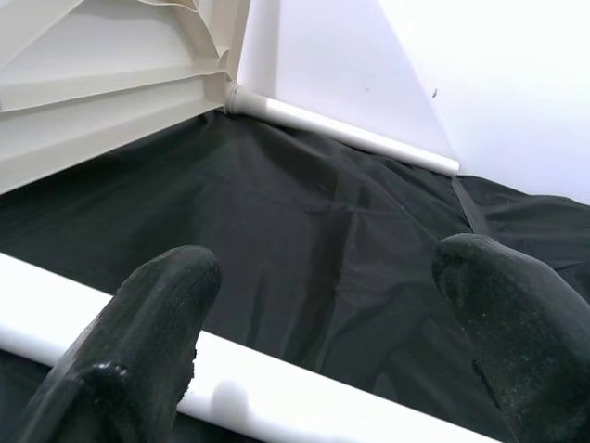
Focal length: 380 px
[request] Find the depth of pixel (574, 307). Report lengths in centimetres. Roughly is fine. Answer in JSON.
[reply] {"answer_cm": 6}
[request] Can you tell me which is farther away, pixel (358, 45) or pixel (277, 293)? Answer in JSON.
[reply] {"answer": "pixel (358, 45)"}
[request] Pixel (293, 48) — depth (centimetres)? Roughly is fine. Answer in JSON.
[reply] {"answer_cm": 57}
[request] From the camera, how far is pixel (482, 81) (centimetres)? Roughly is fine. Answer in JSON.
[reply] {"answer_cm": 53}
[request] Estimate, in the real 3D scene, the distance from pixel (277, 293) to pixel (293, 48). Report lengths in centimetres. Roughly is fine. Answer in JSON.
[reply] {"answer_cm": 45}
